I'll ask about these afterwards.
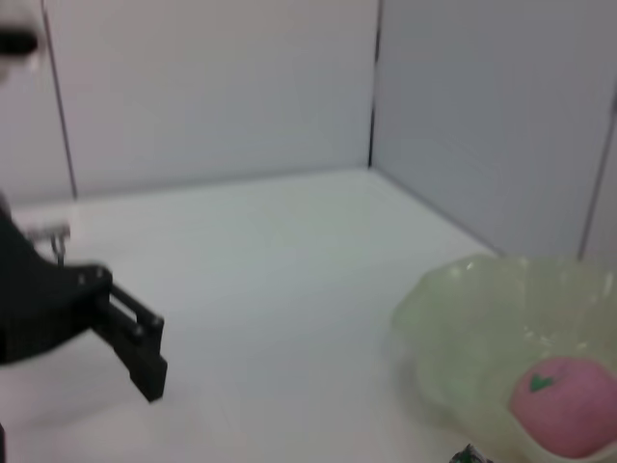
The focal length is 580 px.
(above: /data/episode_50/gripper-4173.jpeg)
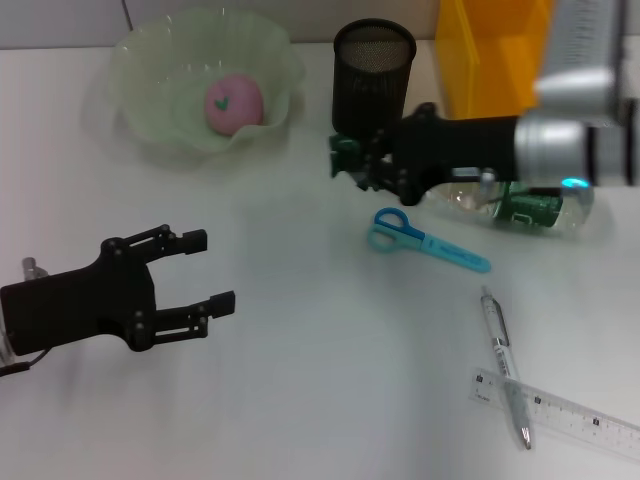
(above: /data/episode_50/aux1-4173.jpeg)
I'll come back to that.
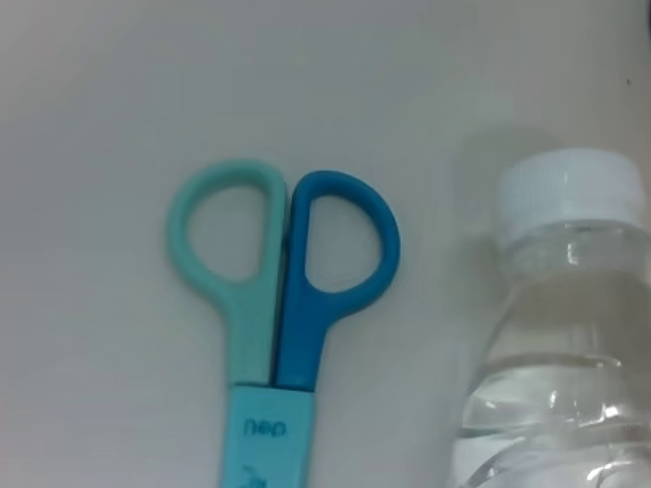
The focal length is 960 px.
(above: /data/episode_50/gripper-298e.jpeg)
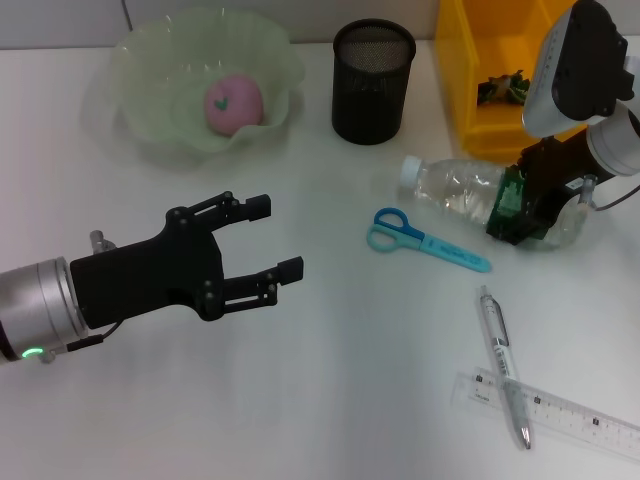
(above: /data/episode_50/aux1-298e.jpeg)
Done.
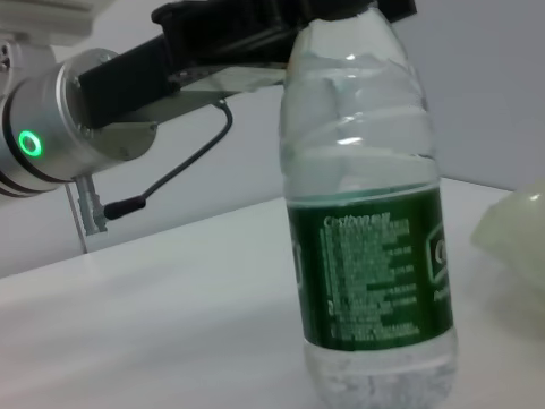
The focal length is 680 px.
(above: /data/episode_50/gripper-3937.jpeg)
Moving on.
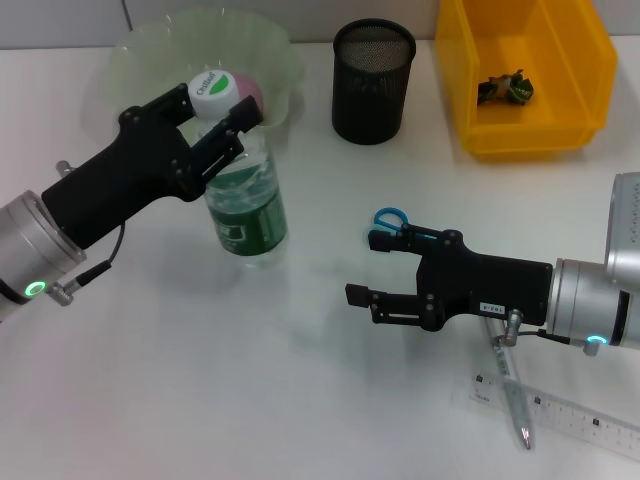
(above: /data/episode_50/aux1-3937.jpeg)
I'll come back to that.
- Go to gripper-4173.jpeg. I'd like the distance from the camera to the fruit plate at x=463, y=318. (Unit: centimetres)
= 45.7
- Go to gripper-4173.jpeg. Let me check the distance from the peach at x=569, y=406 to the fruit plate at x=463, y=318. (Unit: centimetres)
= 12.5
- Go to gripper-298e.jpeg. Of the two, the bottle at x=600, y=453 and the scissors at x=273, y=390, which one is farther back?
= scissors
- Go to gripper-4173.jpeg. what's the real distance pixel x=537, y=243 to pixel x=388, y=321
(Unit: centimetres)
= 16.4
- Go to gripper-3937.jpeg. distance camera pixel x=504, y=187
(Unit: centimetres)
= 71.7
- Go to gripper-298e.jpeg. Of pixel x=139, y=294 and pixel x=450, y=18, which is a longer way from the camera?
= pixel x=450, y=18
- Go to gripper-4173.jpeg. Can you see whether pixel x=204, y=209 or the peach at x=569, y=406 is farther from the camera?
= pixel x=204, y=209
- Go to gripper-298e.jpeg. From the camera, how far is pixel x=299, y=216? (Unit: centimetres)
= 22.4
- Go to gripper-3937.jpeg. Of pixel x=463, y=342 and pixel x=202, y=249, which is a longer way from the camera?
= pixel x=202, y=249
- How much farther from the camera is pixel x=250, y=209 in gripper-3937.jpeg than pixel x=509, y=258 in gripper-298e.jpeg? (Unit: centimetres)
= 64.4
